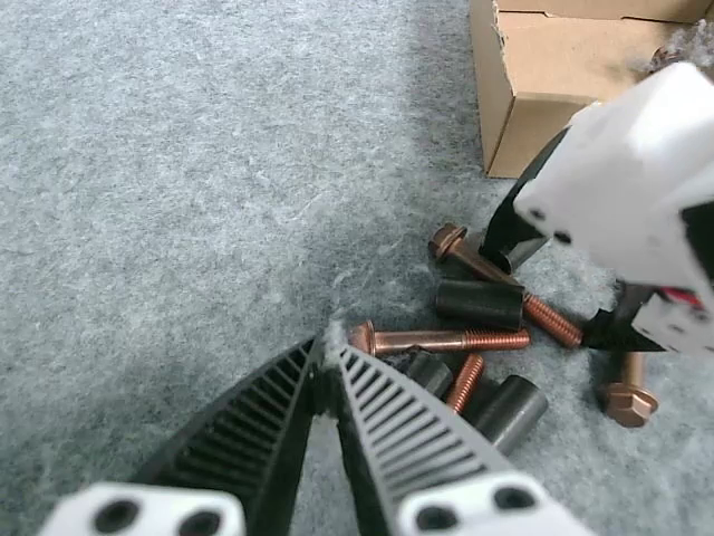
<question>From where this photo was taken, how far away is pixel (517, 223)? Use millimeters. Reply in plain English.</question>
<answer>Pixel (517, 223) has a depth from the camera of 190 millimeters.</answer>
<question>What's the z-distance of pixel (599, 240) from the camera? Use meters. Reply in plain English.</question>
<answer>Pixel (599, 240) is at a depth of 0.145 meters.</answer>
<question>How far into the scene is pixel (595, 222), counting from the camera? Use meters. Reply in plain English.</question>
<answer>Pixel (595, 222) appears at a camera distance of 0.141 meters.</answer>
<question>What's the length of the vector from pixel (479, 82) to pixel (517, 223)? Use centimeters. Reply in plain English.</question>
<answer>From pixel (479, 82) to pixel (517, 223) it is 13.2 centimeters.</answer>
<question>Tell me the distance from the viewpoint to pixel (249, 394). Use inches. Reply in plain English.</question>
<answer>From the viewpoint of this photo, pixel (249, 394) is 4.2 inches away.</answer>
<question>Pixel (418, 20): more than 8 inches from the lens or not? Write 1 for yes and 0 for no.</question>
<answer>1</answer>
